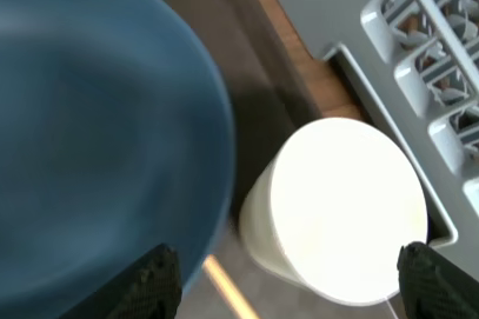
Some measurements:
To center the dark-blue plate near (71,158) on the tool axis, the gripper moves 11.4 cm to the left and 3.0 cm down.
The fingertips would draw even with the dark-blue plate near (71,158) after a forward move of 10.2 cm.
